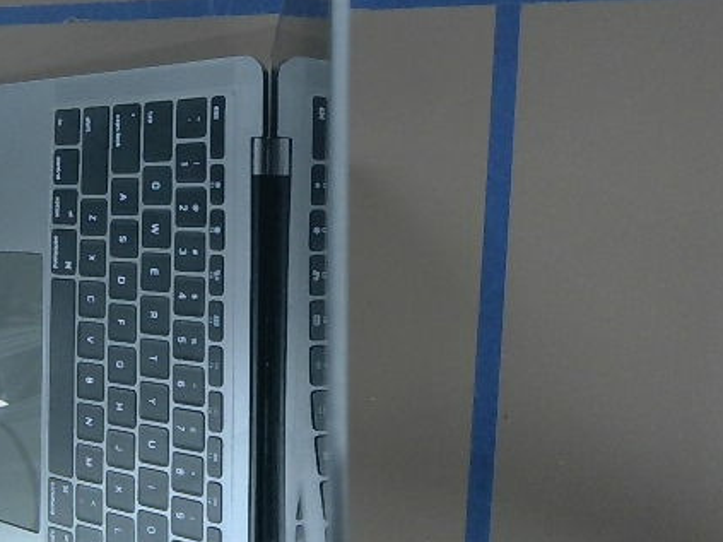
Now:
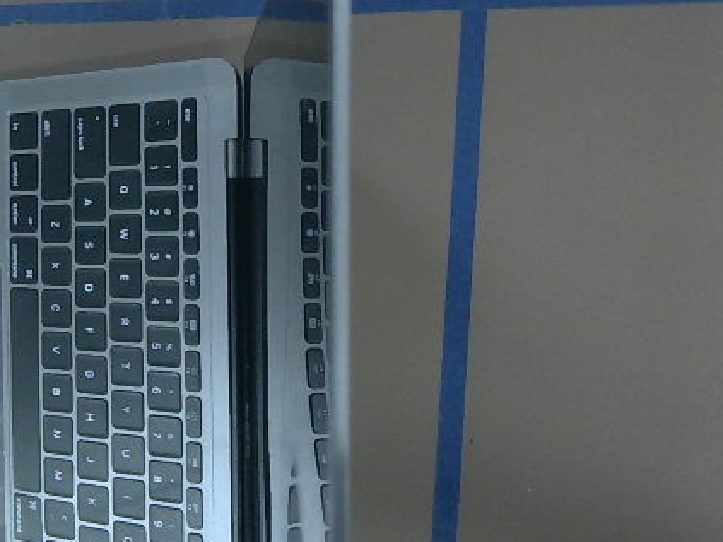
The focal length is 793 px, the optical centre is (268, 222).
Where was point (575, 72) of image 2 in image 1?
[605, 63]
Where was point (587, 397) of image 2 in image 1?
[617, 373]
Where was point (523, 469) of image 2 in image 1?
[556, 442]
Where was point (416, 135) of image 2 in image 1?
[452, 124]
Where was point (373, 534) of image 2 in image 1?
[410, 506]
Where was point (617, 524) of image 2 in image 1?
[647, 494]
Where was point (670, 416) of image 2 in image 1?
[698, 390]
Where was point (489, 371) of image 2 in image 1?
[523, 349]
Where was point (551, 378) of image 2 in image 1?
[582, 355]
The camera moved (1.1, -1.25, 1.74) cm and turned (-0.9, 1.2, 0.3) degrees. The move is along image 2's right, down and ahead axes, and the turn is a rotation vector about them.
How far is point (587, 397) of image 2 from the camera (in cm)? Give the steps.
In image 1: (617, 373)
Lens distortion: small
Without the rotation = (617, 373) rotated by (0.9, -1.2, -0.3) degrees = (597, 357)
Disparity in y = 357 - 397 = -40 px
Pixels from centre = 357 - 222 = 135 px
Depth = (focal length * move down - pixels from centre * move ahead) / disparity = (793 * (-1.25) - 135 * 1.74) / (-40) = (-991.25 - 234.9) / (-40) = -1226.15 / (-40) = 30.7 cm
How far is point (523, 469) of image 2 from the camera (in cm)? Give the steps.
In image 1: (556, 442)
Lens distortion: small
Without the rotation = (556, 442) rotated by (0.9, -1.2, -0.3) degrees = (537, 426)
Disparity in y = 426 - 469 = -43 px
Pixels from centre = 426 - 222 = 204 px
Depth = (focal length * move down - pixels from centre * move ahead) / disparity = (793 * (-1.25) - 204 * 1.74) / (-43) = (-991.25 - 354.96) / (-43) = -1346.21 / (-43) = 31.3 cm
